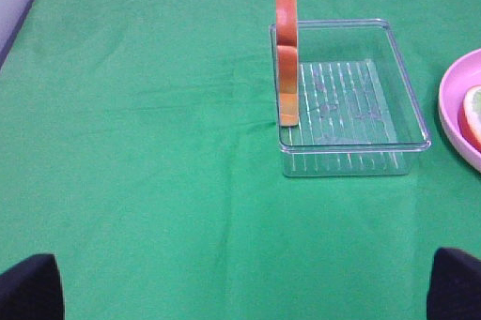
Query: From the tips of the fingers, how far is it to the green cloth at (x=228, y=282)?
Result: 27.0 cm
